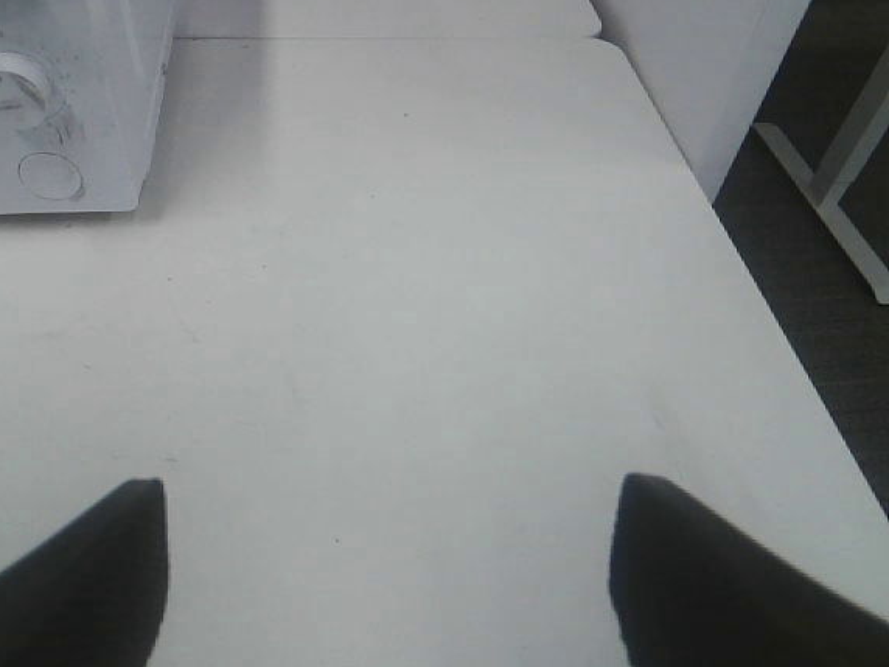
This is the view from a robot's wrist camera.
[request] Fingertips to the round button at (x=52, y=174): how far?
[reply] The gap is 427 mm.
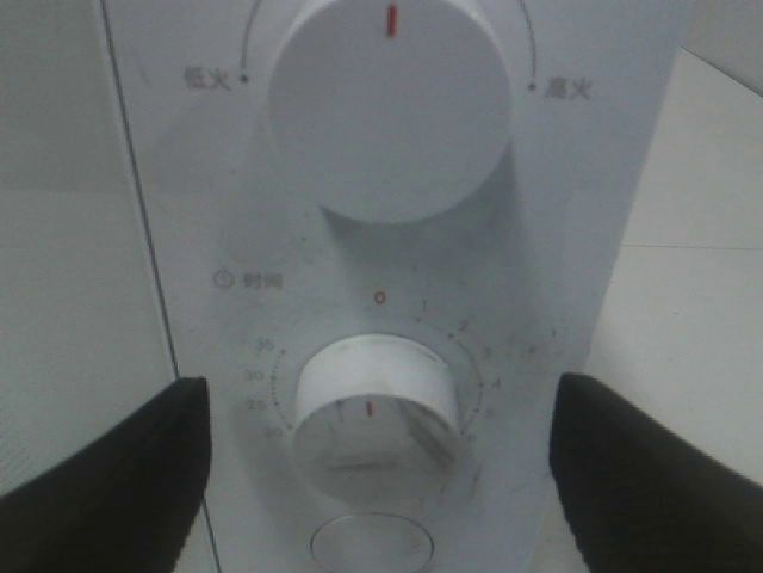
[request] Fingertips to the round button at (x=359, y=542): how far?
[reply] The gap is 71 mm.
